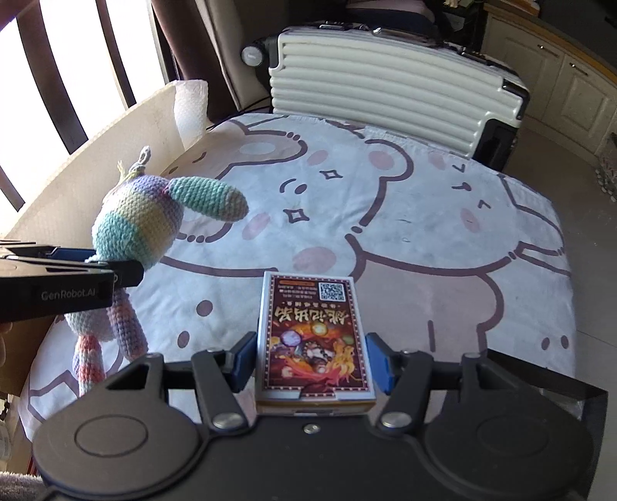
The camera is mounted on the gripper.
Camera distance of pixel x=403, y=296? Roughly is fine. Answer: 282 mm
If I'm looking through this camera, how far away is pixel x=438, y=303? Roughly is fine. Answer: 275 mm
At what distance from the camera does pixel x=508, y=96 appear? Roughly is fine. Answer: 356 mm
Please identify which of pixel x=402, y=297 and pixel x=361, y=458 is nearest the camera. Answer: pixel x=361, y=458
Estimate depth: pixel x=420, y=281. Roughly is fine. Answer: 289 mm
Please tell me the depth of pixel x=421, y=313 as seen from the camera. Roughly is fine. Answer: 271 mm
